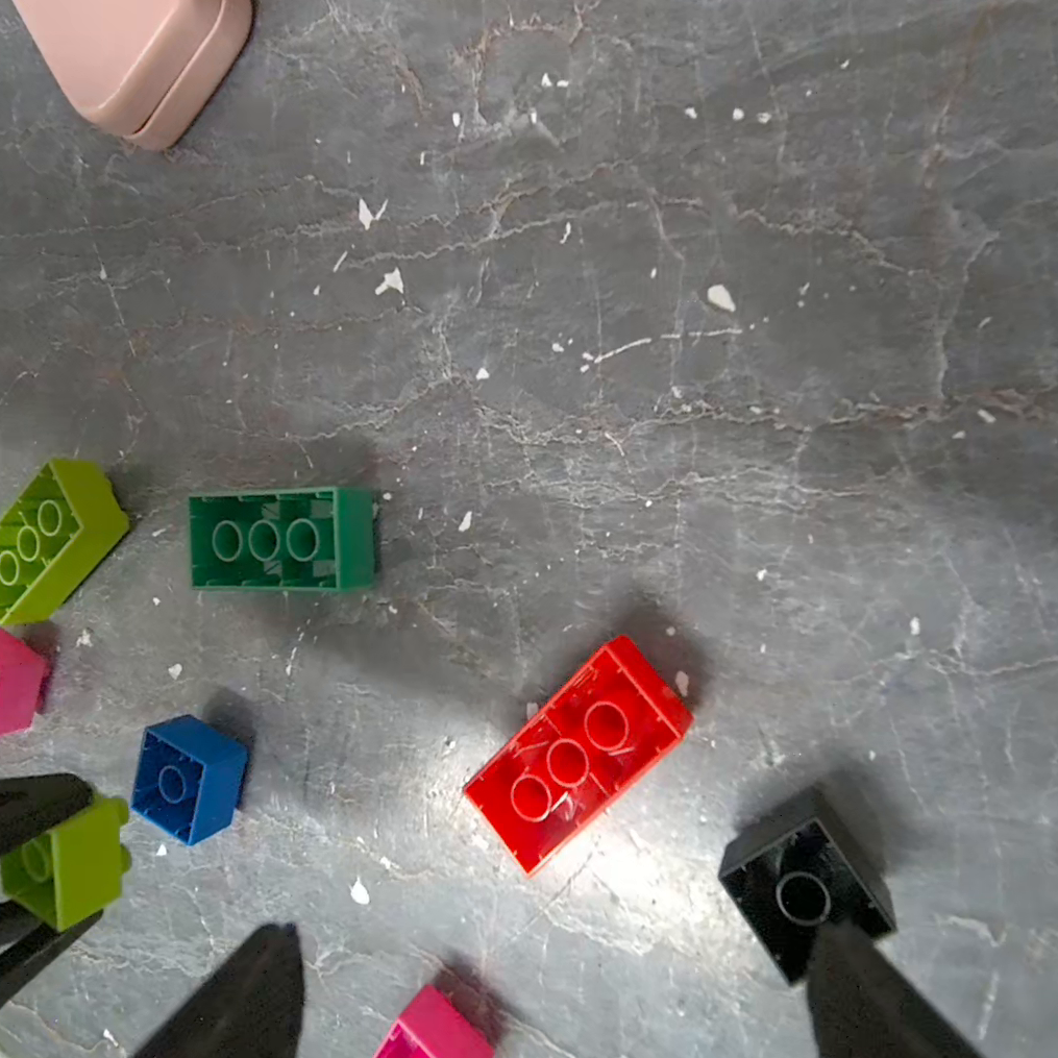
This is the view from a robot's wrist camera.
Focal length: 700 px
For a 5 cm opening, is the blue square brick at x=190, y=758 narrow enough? yes
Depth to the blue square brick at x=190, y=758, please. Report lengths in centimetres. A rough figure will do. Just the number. 26
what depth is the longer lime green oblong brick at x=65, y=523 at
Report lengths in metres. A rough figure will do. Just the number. 0.28
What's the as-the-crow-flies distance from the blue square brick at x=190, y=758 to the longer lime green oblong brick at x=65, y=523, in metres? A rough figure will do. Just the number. 0.10
